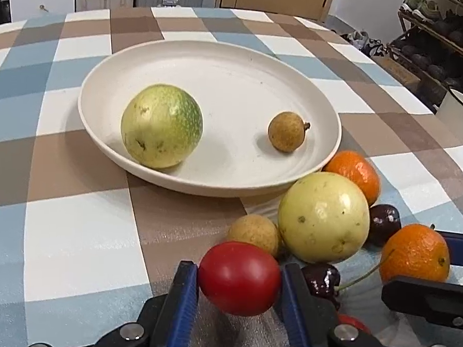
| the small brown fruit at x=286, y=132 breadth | 0.027 m |
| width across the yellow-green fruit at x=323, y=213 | 0.047 m |
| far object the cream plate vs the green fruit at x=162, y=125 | the cream plate |
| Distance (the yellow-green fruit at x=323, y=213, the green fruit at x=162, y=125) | 0.097 m |
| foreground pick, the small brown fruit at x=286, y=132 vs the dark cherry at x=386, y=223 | the dark cherry |
